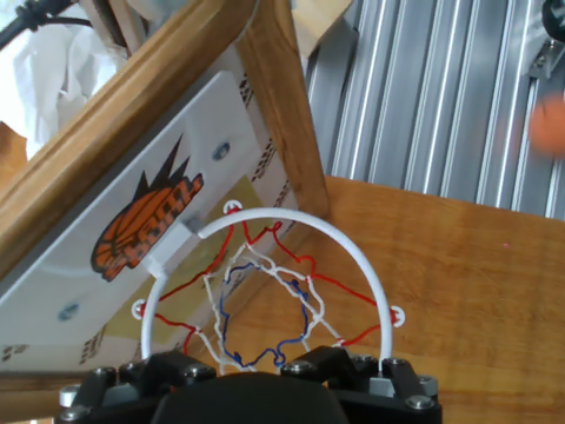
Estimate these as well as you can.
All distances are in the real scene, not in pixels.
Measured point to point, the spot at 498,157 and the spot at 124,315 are 42.7 cm apart.
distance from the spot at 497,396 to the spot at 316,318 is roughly 20.7 cm
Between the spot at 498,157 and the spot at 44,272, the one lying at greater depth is the spot at 498,157.
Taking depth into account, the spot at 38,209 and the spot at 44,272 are 3.9 cm apart.
